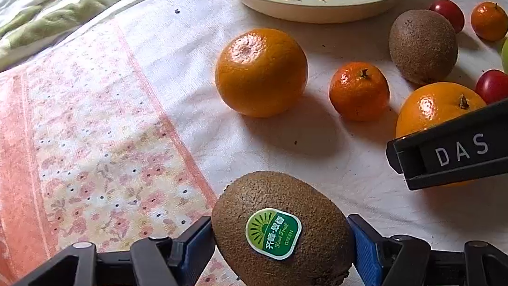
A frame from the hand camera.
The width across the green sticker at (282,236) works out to 0.8in.
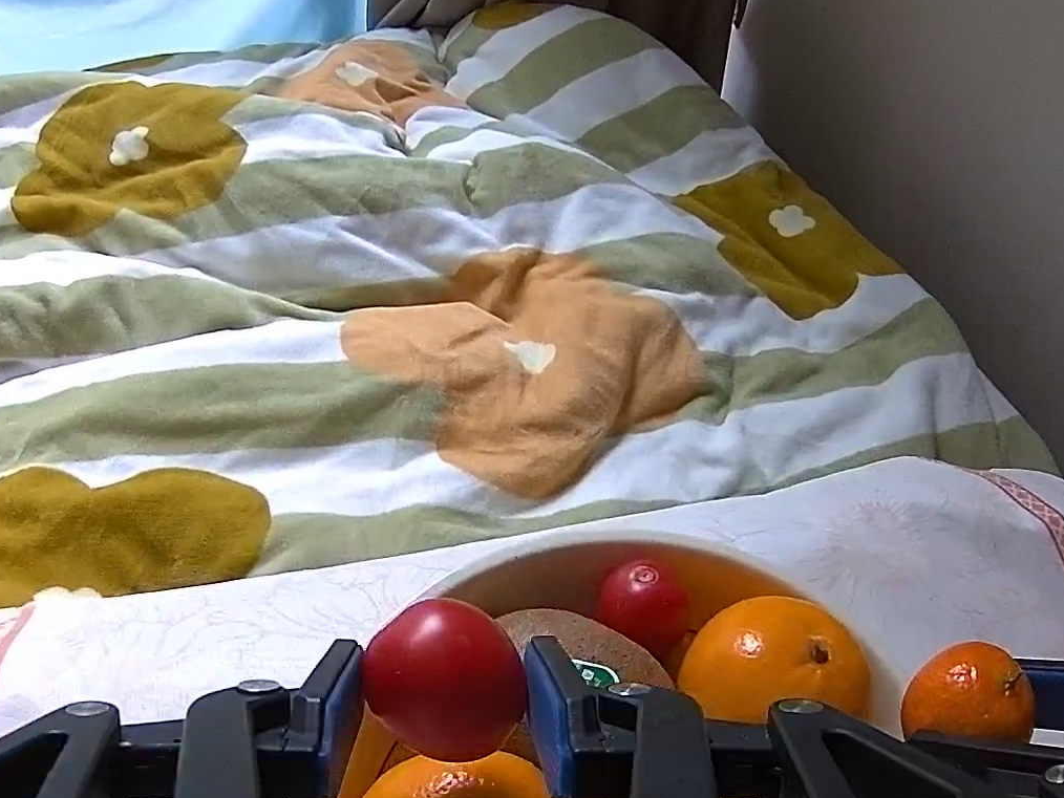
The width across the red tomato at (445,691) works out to 1.2in.
